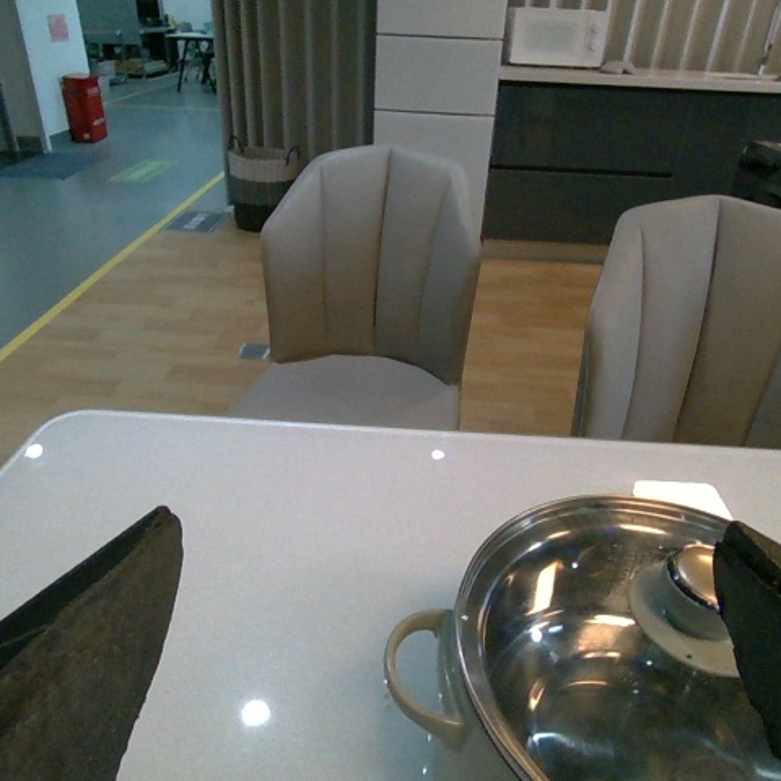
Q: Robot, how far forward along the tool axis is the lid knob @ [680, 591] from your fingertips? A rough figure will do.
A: 0.14 meters
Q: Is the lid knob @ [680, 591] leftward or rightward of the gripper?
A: Right
